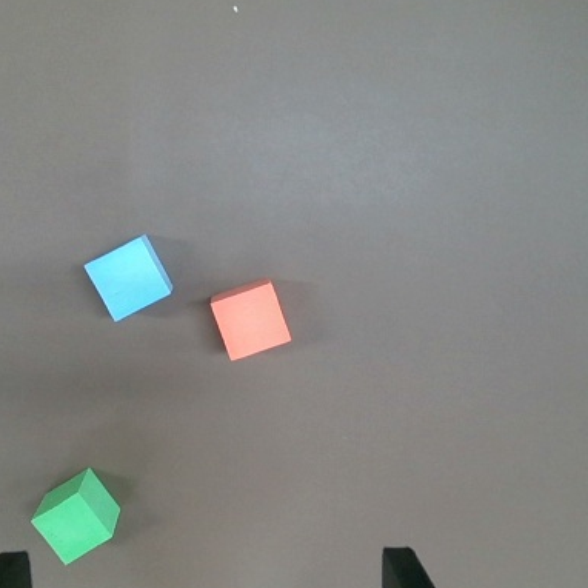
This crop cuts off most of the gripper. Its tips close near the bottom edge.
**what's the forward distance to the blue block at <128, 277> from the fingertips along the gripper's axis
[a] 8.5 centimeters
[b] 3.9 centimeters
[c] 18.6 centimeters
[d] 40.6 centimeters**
d

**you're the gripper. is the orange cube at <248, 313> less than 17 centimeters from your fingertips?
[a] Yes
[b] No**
b

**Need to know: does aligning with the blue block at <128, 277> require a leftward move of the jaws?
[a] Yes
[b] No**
a

